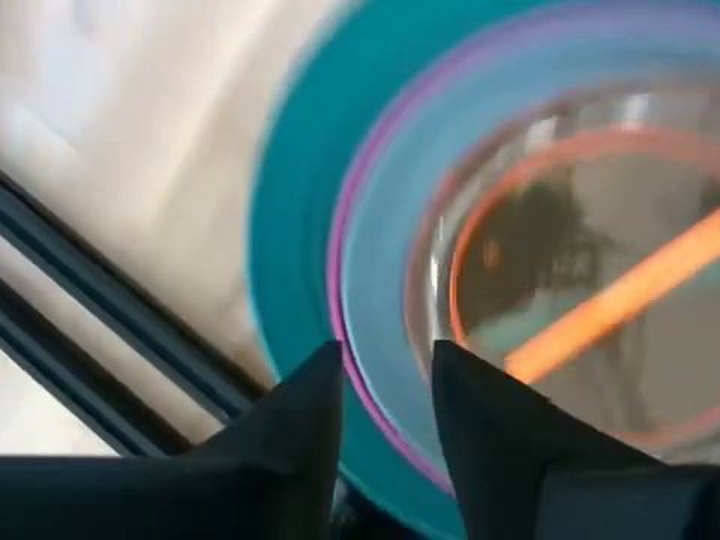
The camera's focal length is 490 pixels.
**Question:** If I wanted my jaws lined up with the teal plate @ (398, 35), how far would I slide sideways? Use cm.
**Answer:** right 1.2 centimetres

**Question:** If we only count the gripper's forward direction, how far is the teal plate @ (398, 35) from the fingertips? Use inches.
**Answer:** 4.5 inches

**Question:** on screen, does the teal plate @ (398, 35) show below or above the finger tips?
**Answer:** above

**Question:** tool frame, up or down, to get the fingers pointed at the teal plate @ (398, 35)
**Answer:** up

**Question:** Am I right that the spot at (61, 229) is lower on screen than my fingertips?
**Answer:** no

